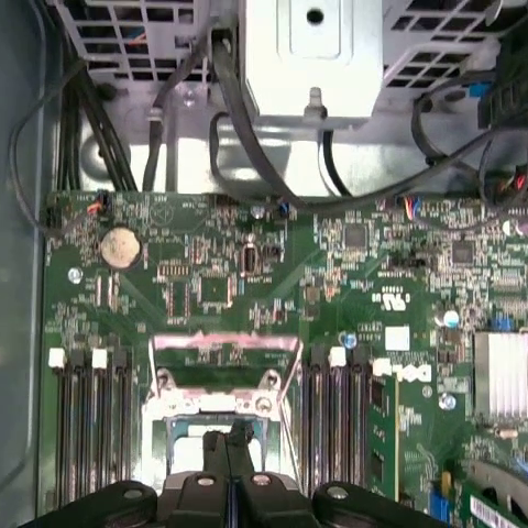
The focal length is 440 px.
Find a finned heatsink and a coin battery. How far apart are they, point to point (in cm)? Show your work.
Finned heatsink: pixel (512, 375), depth ≈ 22.0 cm
Coin battery: pixel (119, 248), depth ≈ 22.3 cm
Difference in the image plane ≈ 21.0 cm
Depth difference = 22.3 - 22.0 = 0.3 cm
Straight-line distance = √(difference in the image plane² + depth difference²) = √(21.0² + 0.3²) = 21.0 cm
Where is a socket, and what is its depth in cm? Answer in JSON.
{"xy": [218, 380], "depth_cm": 22.6}
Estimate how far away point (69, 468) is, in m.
0.22
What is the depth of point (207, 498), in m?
0.10
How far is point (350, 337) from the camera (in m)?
0.22
